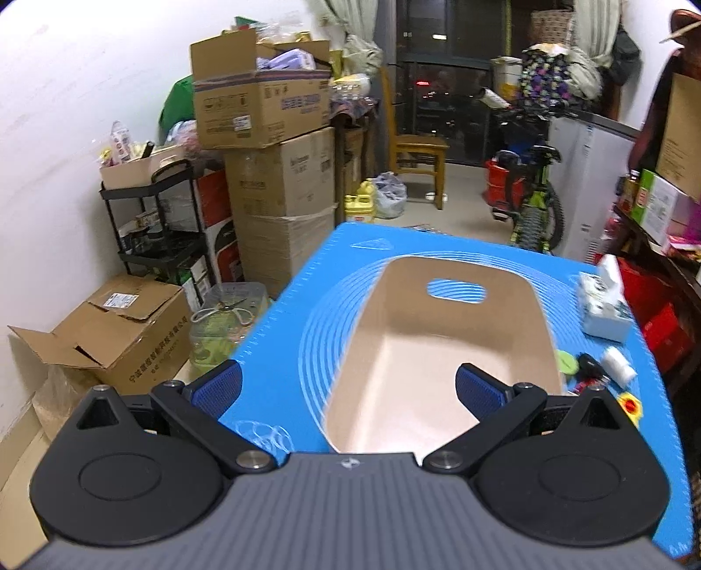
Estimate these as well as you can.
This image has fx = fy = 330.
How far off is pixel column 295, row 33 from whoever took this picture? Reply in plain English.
Along the camera's viewing axis, pixel column 295, row 33 is 1.42 meters out.
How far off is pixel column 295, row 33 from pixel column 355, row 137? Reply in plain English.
Straight-line distance, pixel column 355, row 137 to pixel column 295, row 33: 0.74 meters.
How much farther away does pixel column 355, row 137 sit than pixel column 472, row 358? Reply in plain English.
Pixel column 355, row 137 sits deeper in the scene than pixel column 472, row 358, by 1.20 meters.
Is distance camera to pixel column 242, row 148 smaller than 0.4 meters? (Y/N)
N
